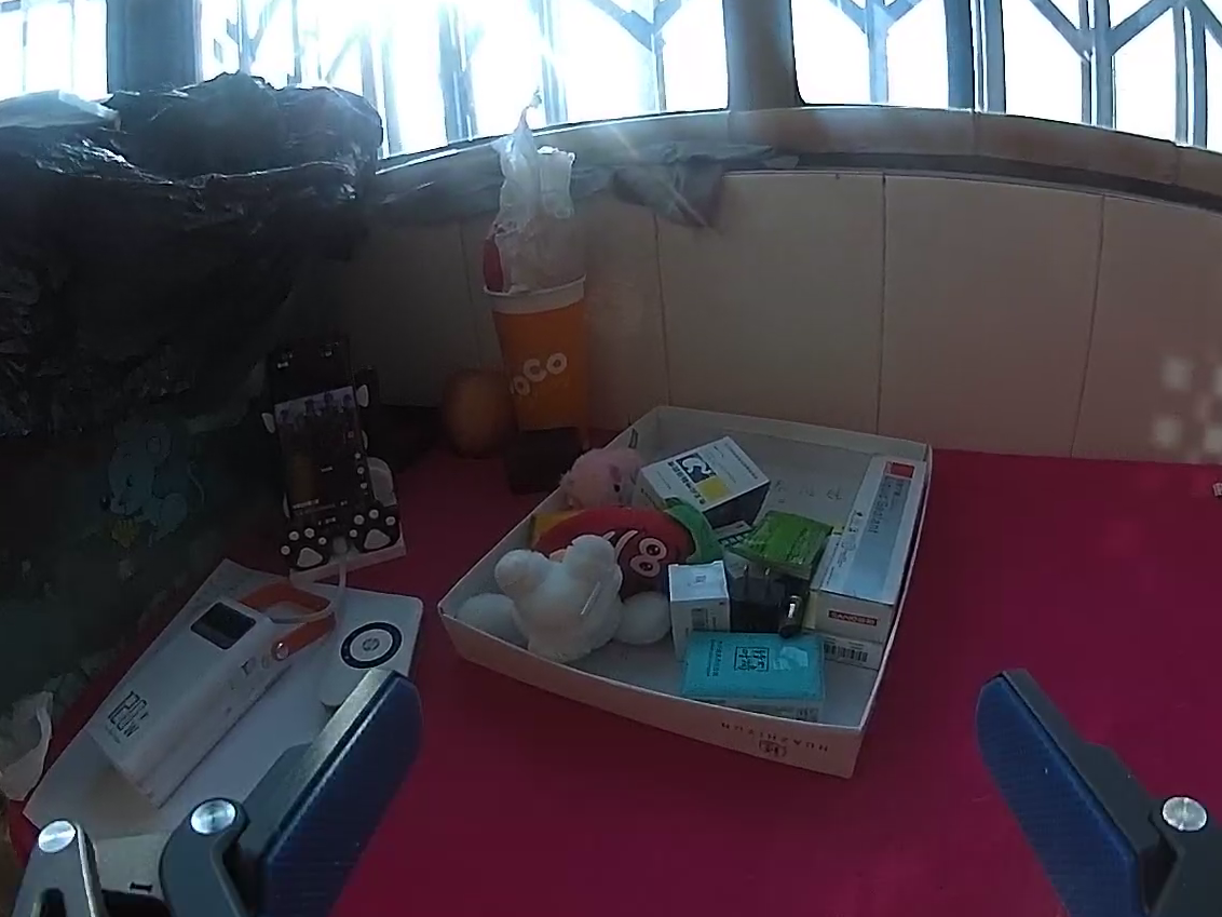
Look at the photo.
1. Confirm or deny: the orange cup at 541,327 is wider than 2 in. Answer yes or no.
yes
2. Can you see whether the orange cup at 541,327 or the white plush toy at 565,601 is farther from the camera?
the orange cup
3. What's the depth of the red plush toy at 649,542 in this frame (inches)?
around 15.2 in
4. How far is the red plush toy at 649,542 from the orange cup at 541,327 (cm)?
around 23.6 cm
